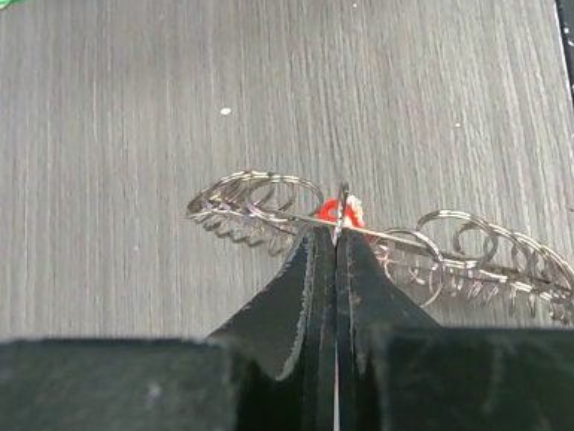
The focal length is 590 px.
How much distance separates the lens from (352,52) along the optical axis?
31.8 cm

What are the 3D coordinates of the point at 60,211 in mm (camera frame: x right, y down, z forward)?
(-139, -4, 376)

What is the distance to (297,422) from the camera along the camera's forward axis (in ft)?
0.178

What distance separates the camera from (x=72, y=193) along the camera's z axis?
1.229 feet

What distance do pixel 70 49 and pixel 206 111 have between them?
114 mm

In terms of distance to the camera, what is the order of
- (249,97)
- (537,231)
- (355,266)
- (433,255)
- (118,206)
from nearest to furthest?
(355,266) < (537,231) < (433,255) < (249,97) < (118,206)

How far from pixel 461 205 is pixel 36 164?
26.8 cm

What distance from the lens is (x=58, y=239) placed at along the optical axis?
37.4cm

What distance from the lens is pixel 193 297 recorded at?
1.101 feet

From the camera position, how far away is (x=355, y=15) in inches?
12.62

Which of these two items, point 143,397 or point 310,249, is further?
point 310,249

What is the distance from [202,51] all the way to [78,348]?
337 mm

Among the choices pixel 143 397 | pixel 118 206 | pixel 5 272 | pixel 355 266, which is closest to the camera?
pixel 143 397

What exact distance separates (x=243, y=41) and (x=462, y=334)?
330 millimetres

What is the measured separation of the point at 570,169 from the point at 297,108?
0.484 ft

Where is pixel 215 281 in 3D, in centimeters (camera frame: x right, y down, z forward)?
(-3.8, 3.6, 33.2)

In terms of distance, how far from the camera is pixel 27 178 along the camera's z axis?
389 millimetres

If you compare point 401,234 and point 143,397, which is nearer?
point 143,397

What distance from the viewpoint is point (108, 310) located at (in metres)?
0.355

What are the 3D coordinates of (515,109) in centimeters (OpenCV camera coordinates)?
(11.5, -5.3, 28.2)

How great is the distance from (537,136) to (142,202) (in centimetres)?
22.5

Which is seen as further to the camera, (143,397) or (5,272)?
(5,272)

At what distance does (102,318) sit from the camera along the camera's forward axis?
35.5 cm
